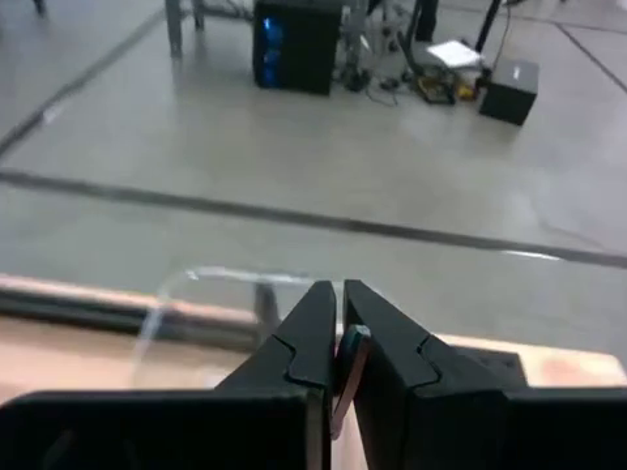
What is the direct line distance between the surface at [606, 41] and the surface at [446, 219]? (in centimeters)
~362 centimetres
Of the two, the surface at [280, 360] and the surface at [606, 41], which is closest to the camera?
the surface at [280, 360]
What's the z-distance of the surface at [51, 328] from the camera? (in centimeters)
~35 centimetres
